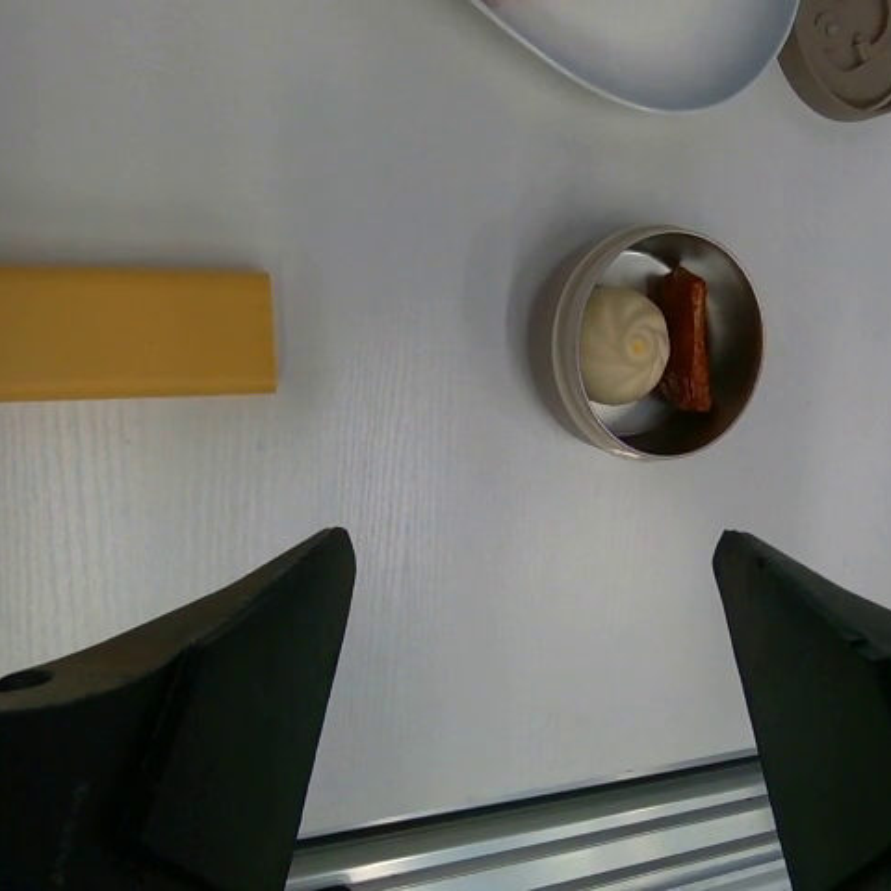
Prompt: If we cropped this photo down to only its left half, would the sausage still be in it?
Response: No.

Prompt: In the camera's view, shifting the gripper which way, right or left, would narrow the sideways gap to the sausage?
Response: Right.

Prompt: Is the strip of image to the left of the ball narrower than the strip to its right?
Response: No.

